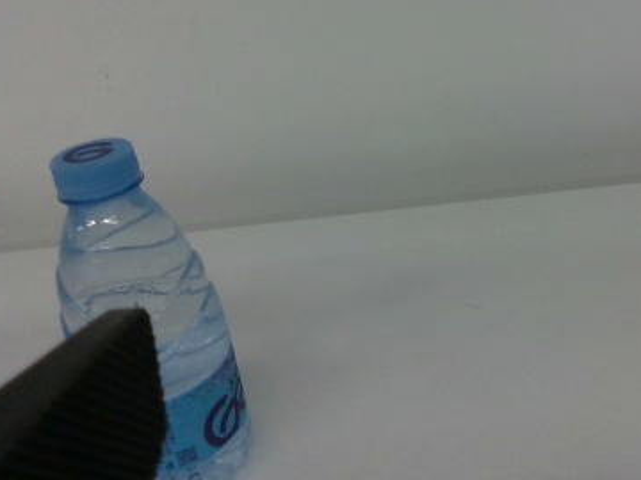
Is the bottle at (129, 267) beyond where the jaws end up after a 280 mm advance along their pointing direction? no
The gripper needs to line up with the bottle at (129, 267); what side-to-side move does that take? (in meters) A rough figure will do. Close to 0.12 m to the left.
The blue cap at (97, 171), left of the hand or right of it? Hmm, left.
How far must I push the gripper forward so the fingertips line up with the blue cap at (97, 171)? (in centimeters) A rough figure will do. 20 cm.
